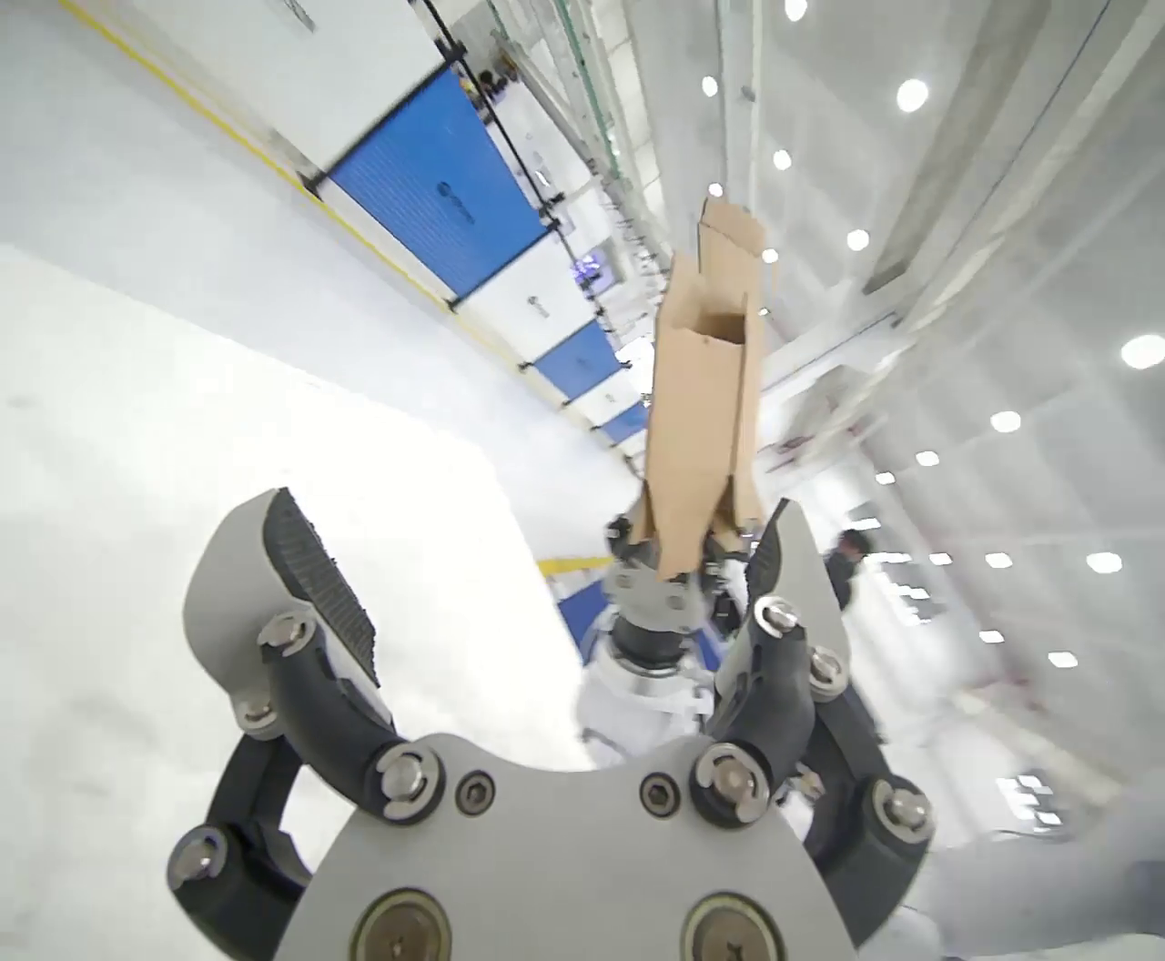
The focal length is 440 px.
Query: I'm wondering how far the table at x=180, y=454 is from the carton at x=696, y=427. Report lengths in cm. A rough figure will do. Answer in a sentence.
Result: The carton at x=696, y=427 and the table at x=180, y=454 sit about 36 cm from each other.
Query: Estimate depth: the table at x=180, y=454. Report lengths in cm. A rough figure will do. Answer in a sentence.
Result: The table at x=180, y=454 sits 30 cm from the camera.
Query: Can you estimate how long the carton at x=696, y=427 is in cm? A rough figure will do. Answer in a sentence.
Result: Physically, the carton at x=696, y=427 is about 23 cm in length.
